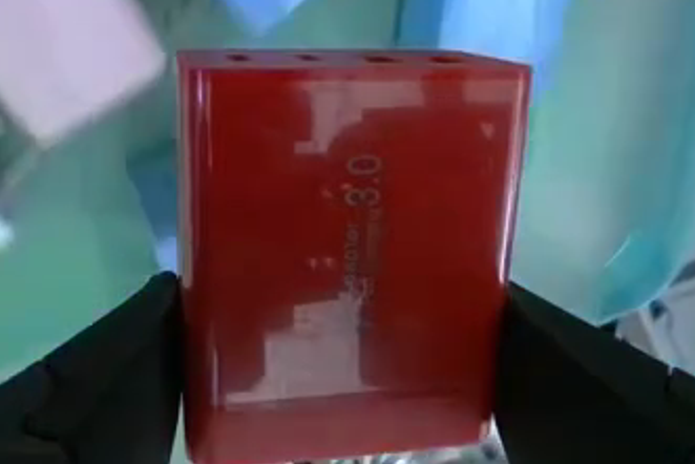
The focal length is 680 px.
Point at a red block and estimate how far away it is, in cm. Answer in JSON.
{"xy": [343, 255], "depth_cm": 8.7}
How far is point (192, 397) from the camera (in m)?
0.09
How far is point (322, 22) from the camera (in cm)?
21.9
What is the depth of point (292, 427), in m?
0.09
